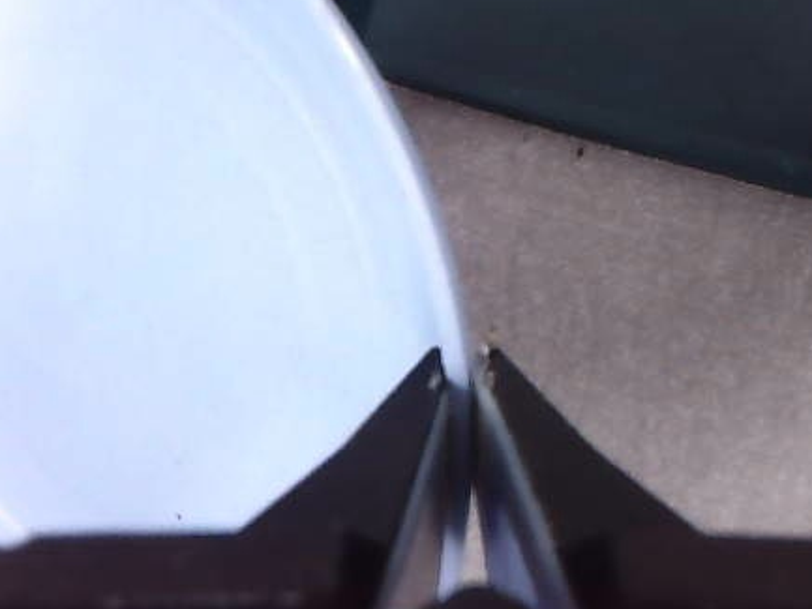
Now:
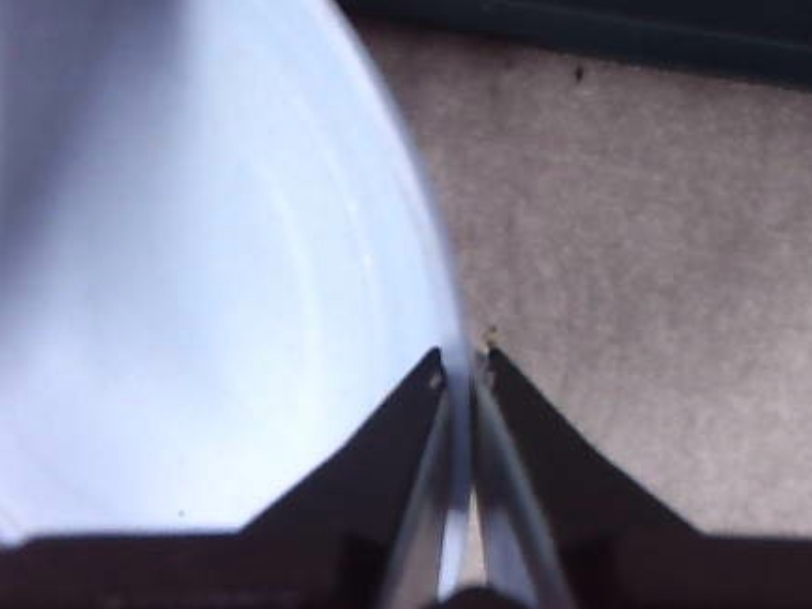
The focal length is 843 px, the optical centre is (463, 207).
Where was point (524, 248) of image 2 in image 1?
[522, 279]
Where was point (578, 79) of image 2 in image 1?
[579, 155]
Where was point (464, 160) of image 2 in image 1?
[480, 206]
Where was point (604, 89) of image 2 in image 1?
[599, 164]
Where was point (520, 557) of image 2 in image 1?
on the gripper
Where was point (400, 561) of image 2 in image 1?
on the gripper
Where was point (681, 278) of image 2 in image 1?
[645, 311]
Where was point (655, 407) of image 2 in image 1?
[615, 412]
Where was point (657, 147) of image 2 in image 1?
[635, 211]
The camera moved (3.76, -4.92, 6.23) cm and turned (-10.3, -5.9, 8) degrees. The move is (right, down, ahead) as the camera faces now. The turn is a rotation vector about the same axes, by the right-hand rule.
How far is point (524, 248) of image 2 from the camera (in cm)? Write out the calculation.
In image 1: (522, 279)
Lens distortion: small
Without the rotation = (522, 279) rotated by (10.3, 5.9, -8) degrees = (609, 112)
Disparity in y = 112 - 248 = -136 px
Pixels from centre = 112 - 207 = -95 px
Depth = (focal length · move down - pixels from centre · move ahead) / disparity = (843 · (-4.92) - (-95) · 6.23) / (-136) = (-4147.56 - (-591.85)) / (-136) = -3555.71 / (-136) = 26.1 cm
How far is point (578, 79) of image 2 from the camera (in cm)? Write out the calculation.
In image 1: (579, 155)
Lens distortion: small
Without the rotation = (579, 155) rotated by (10.3, 5.9, -8) degrees = (654, -26)
Disparity in y = -26 - 79 = -105 px
Pixels from centre = -26 - 207 = -233 px
Depth = (focal length · move down - pixels from centre · move ahead) / disparity = (843 · (-4.92) - (-233) · 6.23) / (-105) = (-4147.56 - (-1451.59)) / (-105) = -2695.97 / (-105) = 25.7 cm
